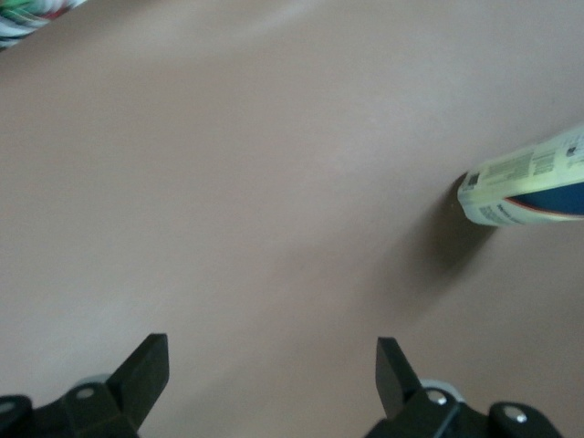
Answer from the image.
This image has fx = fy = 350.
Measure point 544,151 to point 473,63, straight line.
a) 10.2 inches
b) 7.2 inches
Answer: b) 7.2 inches
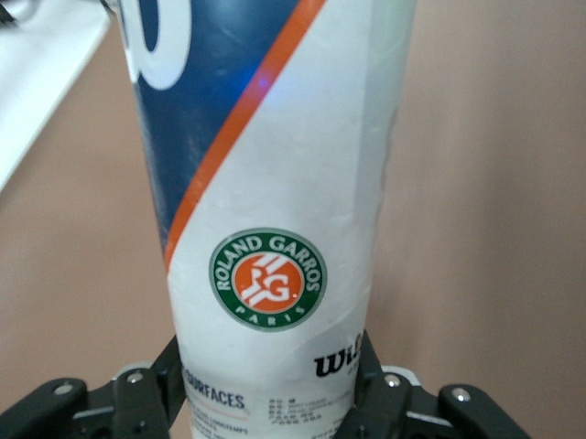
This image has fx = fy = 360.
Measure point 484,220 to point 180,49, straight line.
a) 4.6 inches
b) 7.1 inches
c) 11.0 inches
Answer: c) 11.0 inches
